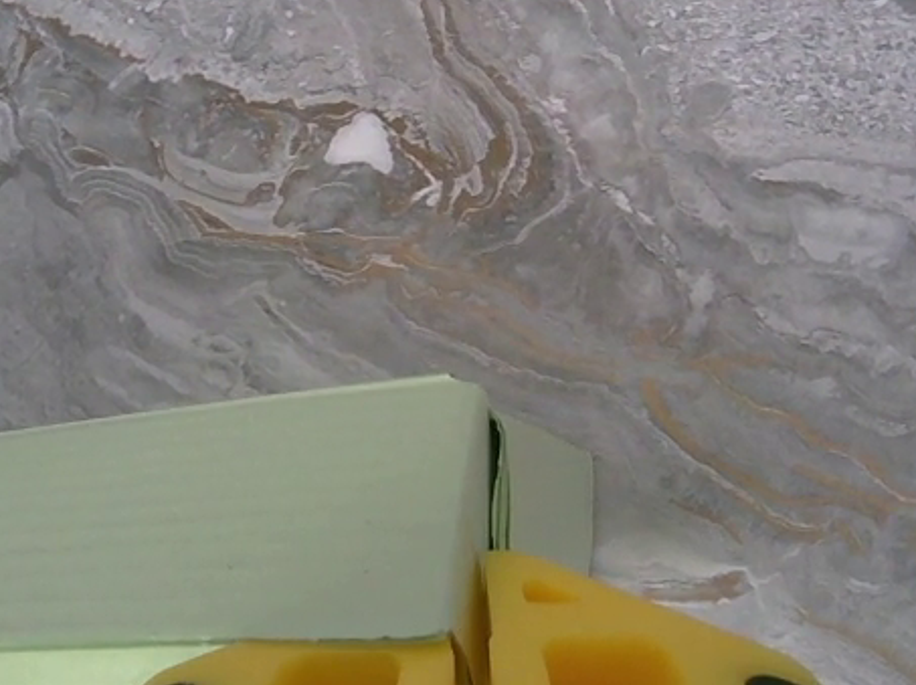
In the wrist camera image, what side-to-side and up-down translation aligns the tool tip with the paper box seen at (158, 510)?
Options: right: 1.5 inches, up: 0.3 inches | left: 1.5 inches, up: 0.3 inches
left: 1.5 inches, up: 0.3 inches

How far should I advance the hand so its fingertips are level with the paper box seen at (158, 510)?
0.2 inches

